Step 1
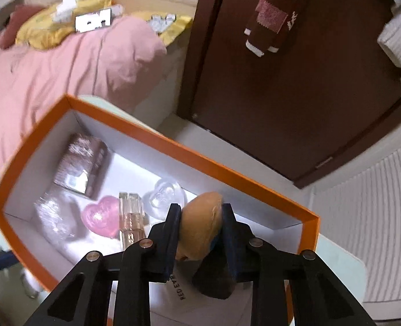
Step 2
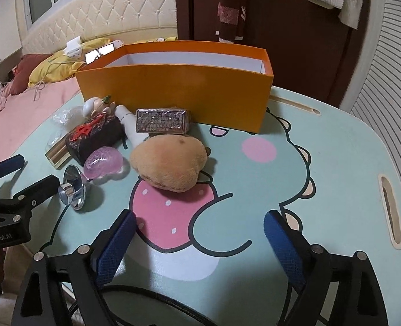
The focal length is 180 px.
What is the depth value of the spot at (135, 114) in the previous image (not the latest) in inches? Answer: It's 21.1 inches away.
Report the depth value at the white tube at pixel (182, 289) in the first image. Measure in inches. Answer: Approximately 4.9 inches.
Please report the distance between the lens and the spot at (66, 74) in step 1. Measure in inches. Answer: Close to 11.8 inches.
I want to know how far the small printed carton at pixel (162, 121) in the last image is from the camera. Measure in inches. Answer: Close to 5.1 inches.
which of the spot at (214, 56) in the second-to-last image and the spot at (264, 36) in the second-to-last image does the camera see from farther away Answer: Looks like the spot at (214, 56) in the second-to-last image.
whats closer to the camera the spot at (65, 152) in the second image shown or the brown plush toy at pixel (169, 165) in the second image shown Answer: The brown plush toy at pixel (169, 165) in the second image shown is nearer the lens.
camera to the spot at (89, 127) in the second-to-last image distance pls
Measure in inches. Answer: The spot at (89, 127) in the second-to-last image sits about 5.7 inches away.
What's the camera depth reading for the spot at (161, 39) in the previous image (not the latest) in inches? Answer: Close to 17.2 inches.
